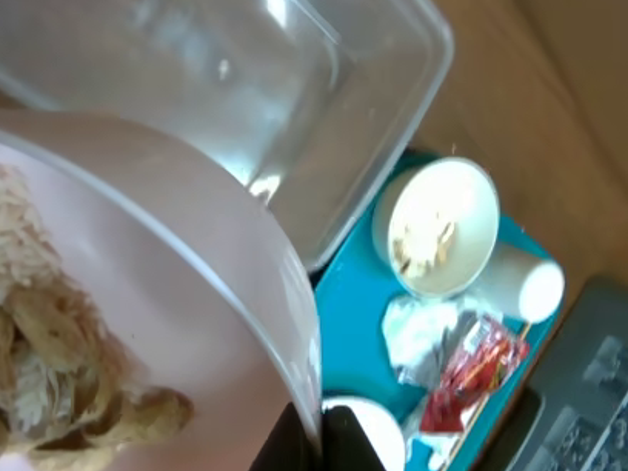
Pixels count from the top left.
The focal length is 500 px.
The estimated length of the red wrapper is 12.7 cm.
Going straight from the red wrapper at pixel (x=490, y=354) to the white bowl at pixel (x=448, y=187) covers 18.1 cm.
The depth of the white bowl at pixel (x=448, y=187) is 44.3 cm.
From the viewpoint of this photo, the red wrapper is 50.2 cm away.
